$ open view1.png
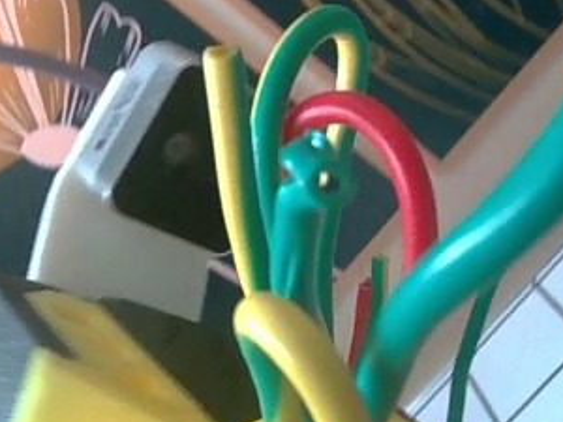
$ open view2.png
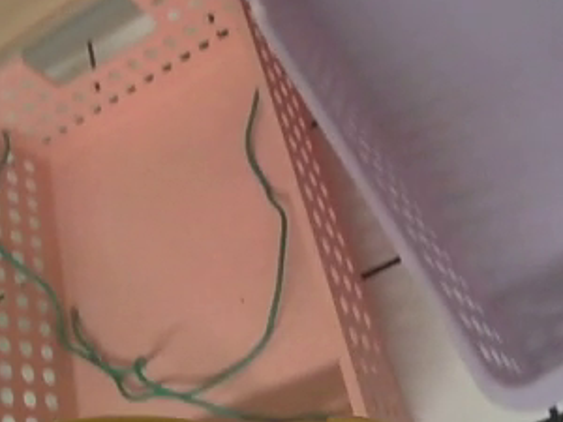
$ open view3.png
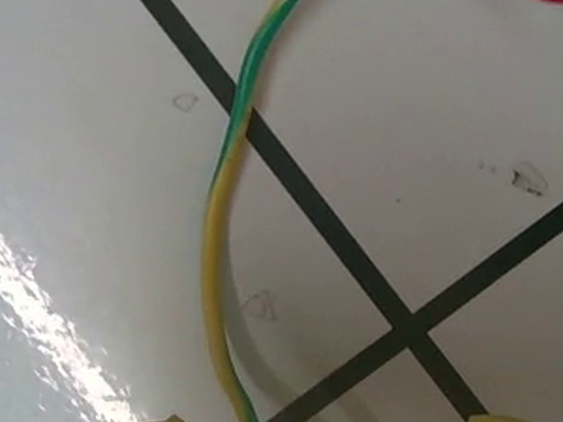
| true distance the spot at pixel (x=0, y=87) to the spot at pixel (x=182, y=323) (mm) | 48 |
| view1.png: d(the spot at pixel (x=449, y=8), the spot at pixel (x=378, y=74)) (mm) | 88 |
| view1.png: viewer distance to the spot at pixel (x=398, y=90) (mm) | 689 |
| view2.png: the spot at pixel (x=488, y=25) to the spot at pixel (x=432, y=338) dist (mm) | 172 |
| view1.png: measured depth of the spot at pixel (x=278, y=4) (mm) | 656 |
